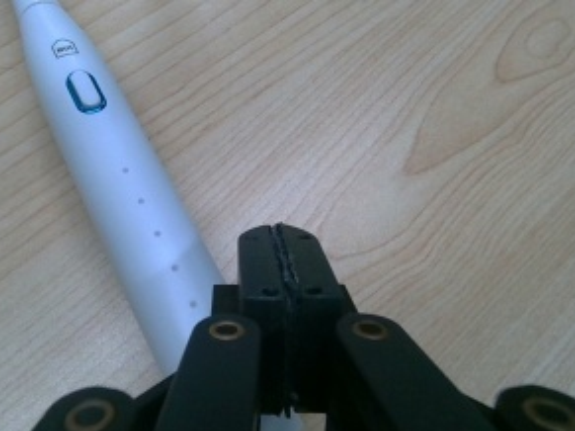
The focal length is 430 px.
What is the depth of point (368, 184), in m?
0.143
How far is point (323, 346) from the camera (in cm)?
7.9
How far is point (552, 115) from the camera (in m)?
0.155
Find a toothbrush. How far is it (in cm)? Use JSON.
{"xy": [163, 263], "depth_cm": 11.3}
